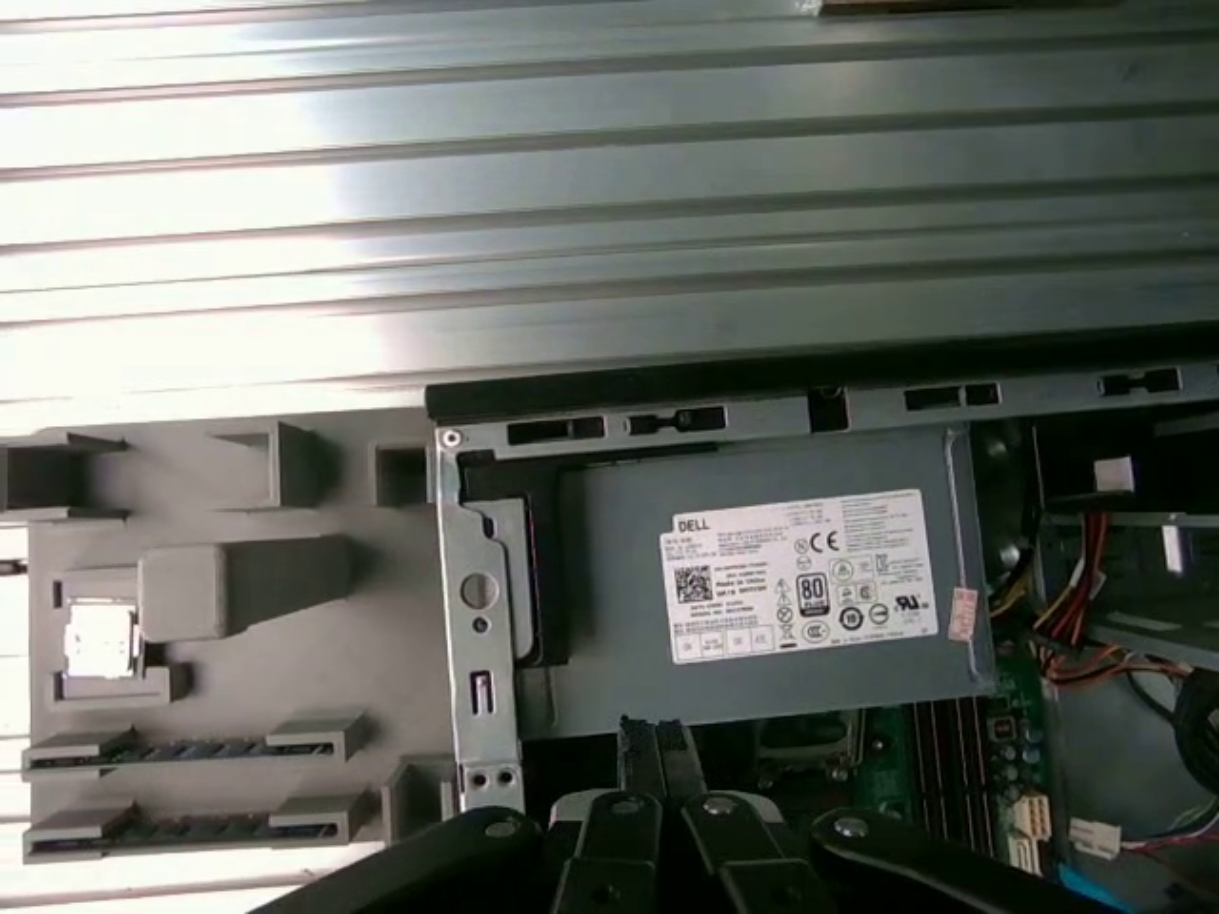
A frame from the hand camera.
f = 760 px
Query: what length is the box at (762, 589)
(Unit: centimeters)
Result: roughly 12.1 cm
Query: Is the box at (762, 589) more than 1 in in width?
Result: yes
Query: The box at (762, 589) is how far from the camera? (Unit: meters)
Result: roughly 0.217 m
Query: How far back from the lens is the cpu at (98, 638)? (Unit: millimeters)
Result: roughly 349 mm
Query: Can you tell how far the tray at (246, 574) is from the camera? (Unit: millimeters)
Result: roughly 244 mm
